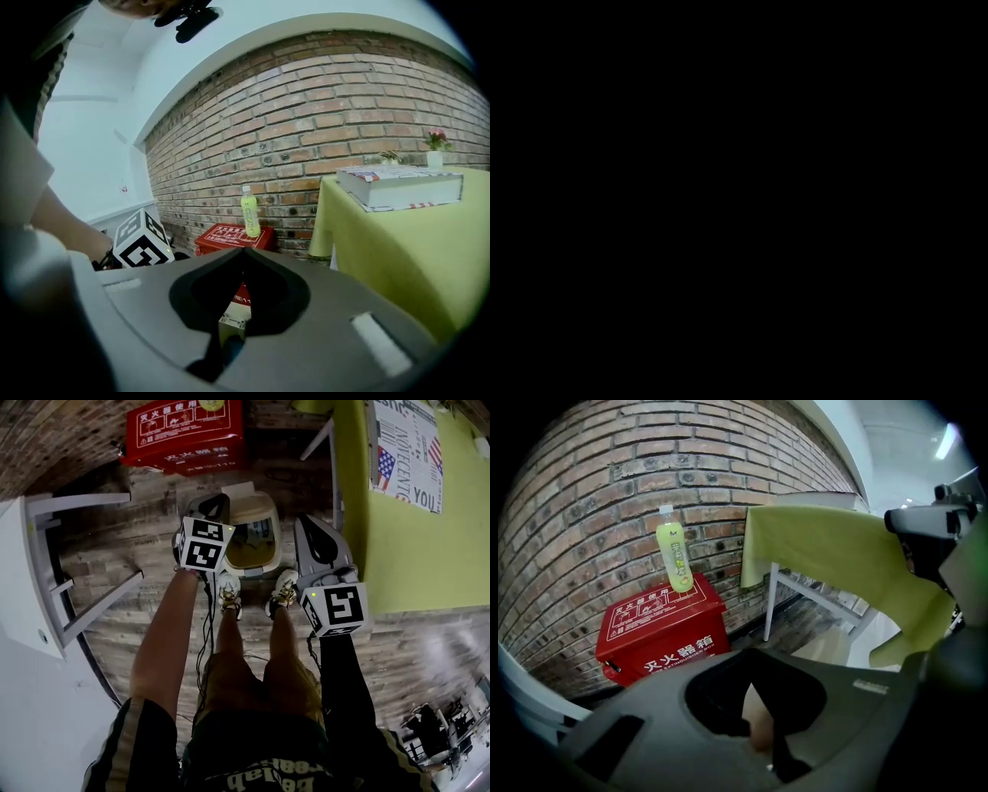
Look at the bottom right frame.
Prompt: How much more depth does the point at (749, 526) have than the green bottle at (674, 557) in millimeters? A rough figure will do.
Response: Roughly 166 millimeters.

Prompt: Of the point at (763, 488) and the point at (673, 661), which is a longer way from the camera?
Response: The point at (763, 488).

Prompt: farther from camera: the point at (803, 517) than the point at (823, 631)? Return a boolean.
Response: False

Prompt: From where this photo was taken, how far away is the point at (803, 562) in millimeters? A rough figure will do.
Response: Roughly 293 millimeters.

Prompt: At what distance from the camera does the point at (743, 487) appear in millimeters? A rough figure will do.
Response: Roughly 334 millimeters.

Prompt: Between the point at (763, 488) and the green bottle at (674, 557), how far is it in millimeters? A rough figure will do.
Response: Roughly 444 millimeters.

